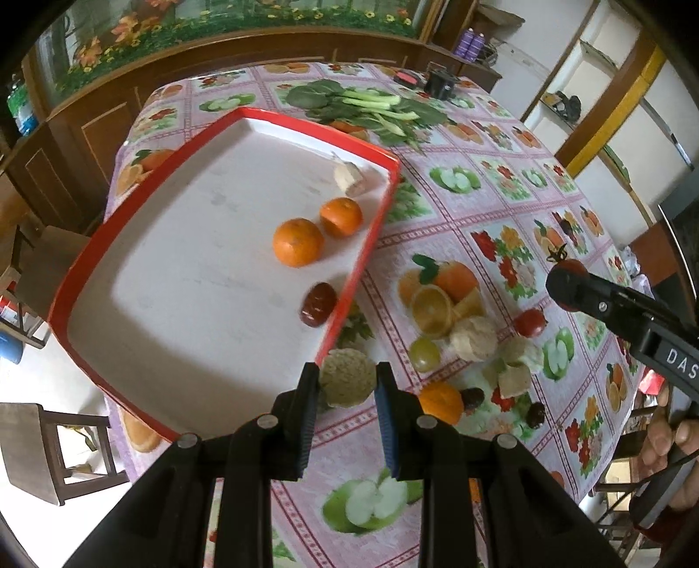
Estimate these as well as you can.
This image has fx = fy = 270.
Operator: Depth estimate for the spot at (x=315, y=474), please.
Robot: 14.7 cm
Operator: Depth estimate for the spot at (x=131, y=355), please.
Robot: 13.9 cm
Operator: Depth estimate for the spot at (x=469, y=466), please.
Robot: 6.3 cm
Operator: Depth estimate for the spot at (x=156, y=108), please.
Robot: 25.7 cm
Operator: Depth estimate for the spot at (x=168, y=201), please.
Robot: 19.3 cm
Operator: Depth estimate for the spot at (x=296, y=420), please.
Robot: 8.1 cm
